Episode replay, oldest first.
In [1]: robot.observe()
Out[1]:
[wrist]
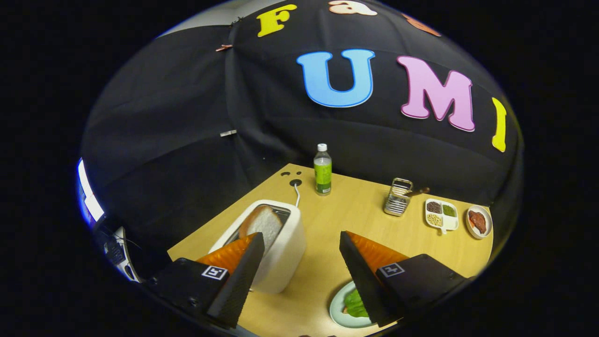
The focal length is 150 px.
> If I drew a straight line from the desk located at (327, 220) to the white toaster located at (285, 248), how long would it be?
282 mm
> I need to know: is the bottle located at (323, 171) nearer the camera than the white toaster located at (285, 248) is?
No
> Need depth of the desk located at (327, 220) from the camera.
480 mm
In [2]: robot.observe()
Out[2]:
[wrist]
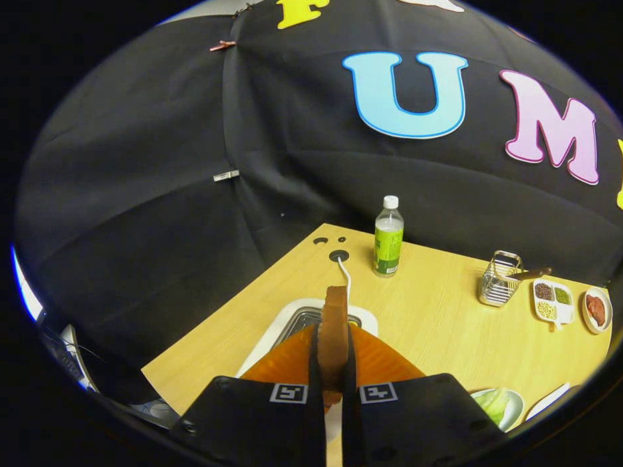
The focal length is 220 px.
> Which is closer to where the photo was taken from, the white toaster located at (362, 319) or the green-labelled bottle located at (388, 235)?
The white toaster
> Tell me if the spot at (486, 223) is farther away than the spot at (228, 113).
No
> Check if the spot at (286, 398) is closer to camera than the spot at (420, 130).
Yes
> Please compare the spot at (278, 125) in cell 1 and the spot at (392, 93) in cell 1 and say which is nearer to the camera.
The spot at (392, 93) in cell 1
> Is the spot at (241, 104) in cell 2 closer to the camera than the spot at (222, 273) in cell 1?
No
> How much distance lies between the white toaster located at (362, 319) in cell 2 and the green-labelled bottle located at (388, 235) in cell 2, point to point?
268 mm
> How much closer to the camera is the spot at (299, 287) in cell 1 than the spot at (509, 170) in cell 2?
89 mm
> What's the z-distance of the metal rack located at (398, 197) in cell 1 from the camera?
423 mm
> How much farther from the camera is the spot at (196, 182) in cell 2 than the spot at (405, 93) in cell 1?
289 mm
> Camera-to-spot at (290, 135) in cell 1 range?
775 mm
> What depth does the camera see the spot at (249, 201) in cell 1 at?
603 mm
